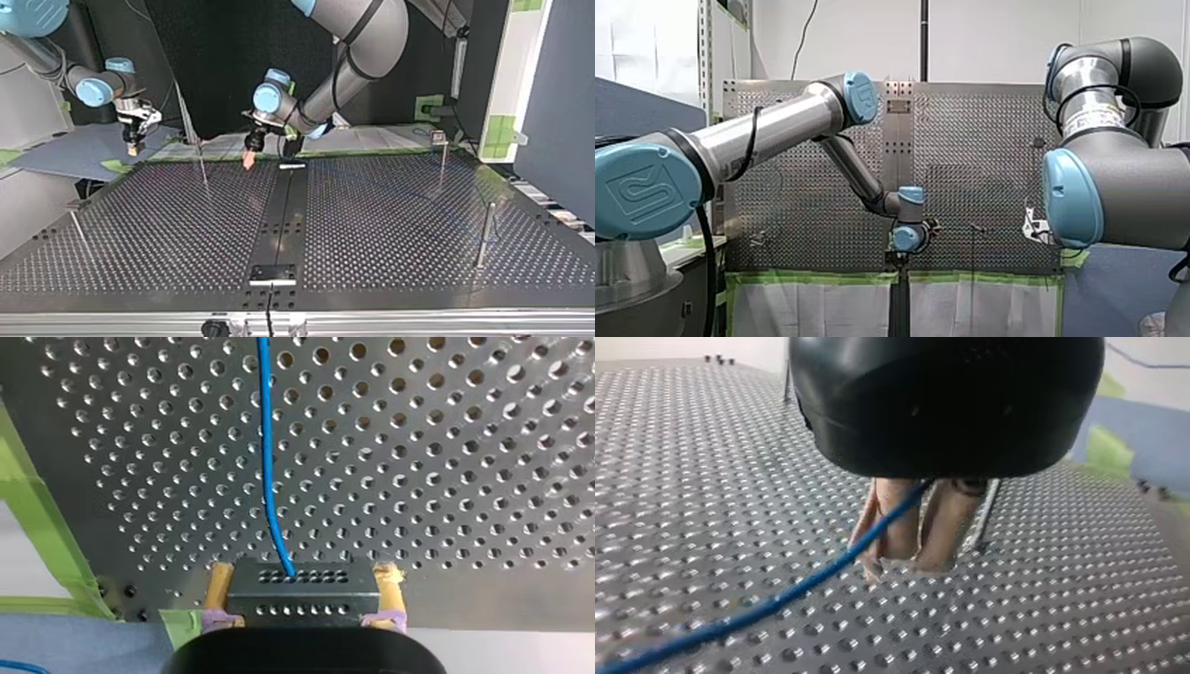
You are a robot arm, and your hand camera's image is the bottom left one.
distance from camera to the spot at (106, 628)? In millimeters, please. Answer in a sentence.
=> In this image, the depth of the spot at (106, 628) is roughly 412 mm.
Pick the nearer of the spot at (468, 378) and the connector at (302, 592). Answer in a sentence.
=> In the comparison between the spot at (468, 378) and the connector at (302, 592), the closer to the camera is the connector at (302, 592).
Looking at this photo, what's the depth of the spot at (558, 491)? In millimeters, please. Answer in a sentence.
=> From the lens, the spot at (558, 491) is about 253 mm away.
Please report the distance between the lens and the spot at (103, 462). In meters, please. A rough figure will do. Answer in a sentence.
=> Measured from the camera, the spot at (103, 462) is 0.29 m away.
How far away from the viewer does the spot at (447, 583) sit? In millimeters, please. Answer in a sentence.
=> In camera coordinates, the spot at (447, 583) has a depth of 307 mm.
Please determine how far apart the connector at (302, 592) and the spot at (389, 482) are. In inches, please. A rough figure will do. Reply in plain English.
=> Straight-line distance, the connector at (302, 592) to the spot at (389, 482): 7 in.
